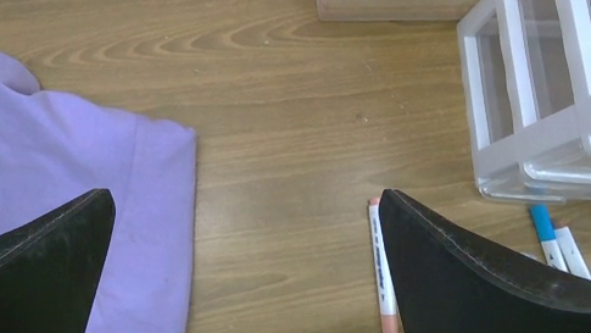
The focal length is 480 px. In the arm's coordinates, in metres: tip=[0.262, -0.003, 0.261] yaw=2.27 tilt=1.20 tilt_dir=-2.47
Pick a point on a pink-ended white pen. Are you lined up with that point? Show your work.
Pink-ended white pen: at (388, 316)
Where the gripper would land, going straight down: (231, 260)
Gap right in the image ≈ 0.124 m
Gap up in the image ≈ -0.043 m
Image right, in the arm's axes = (cos(yaw), sin(yaw)) = (cos(2.27), sin(2.27)) = (-0.644, 0.765)
Image up, in the arm's axes = (-sin(yaw), cos(yaw)) = (-0.765, -0.644)
Move = gap right × image right + gap up × image up = 0.124 × (-0.644, 0.765) + (-0.043) × (-0.765, -0.644) = (-0.047, 0.123) m
Goal = tip + move = (0.262, -0.003) + (-0.047, 0.123) = (0.215, 0.120) m
Distance to move = √((-0.047)² + 0.123²) = 0.132 m
Lined up (within 0.02 m)? 0.132 ≥ 0.02, so no
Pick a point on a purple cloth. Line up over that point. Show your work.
Purple cloth: at (27, 146)
Where the gripper would land, going straight down: (231, 260)
Gap right in the image ≈ -0.154 m
Gap up in the image ≈ 0.078 m
Image right, in the arm's axes = (cos(yaw), sin(yaw)) = (cos(2.27), sin(2.27)) = (-0.644, 0.765)
Image up, in the arm's axes = (-sin(yaw), cos(yaw)) = (-0.765, -0.644)
Move = gap right × image right + gap up × image up = -0.154 × (-0.644, 0.765) + 0.078 × (-0.765, -0.644) = (0.040, -0.168) m
Goal = tip + move = (0.262, -0.003) + (0.040, -0.168) = (0.302, -0.171) m
Distance to move = √(0.040² + (-0.168)²) = 0.173 m
Already lined up (within 0.02 m)? 0.173 ≥ 0.02, so no
